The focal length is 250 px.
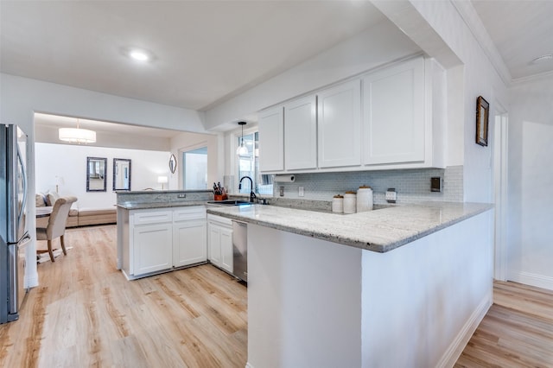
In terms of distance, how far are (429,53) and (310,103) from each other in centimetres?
113

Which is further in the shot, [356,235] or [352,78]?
[352,78]

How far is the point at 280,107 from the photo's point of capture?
2.96m

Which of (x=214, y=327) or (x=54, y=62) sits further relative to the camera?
(x=54, y=62)

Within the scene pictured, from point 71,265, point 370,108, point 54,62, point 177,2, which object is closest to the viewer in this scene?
point 177,2

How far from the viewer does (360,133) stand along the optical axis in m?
2.16

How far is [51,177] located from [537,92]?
982cm

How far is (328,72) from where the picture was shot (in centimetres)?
238

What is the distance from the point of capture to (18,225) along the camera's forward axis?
89.6 inches

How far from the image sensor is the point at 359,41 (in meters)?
2.13

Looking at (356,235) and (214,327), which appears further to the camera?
(214,327)

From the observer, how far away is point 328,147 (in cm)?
242

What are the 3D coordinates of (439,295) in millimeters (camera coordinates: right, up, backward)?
(940, -641, -1460)

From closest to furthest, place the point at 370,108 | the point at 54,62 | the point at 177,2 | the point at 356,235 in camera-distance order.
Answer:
1. the point at 356,235
2. the point at 177,2
3. the point at 370,108
4. the point at 54,62

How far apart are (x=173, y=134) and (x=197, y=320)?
561 cm

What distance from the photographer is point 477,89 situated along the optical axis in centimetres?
211

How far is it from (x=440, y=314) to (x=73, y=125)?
7.09 metres

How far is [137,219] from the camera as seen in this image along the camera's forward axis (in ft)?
10.3

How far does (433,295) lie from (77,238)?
643cm

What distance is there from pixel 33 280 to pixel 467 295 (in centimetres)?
438

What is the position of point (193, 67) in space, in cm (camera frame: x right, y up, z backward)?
(-91, 128, -278)

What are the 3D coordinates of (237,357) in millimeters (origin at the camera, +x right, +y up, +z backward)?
(-271, -1196, -1746)

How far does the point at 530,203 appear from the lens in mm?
2900
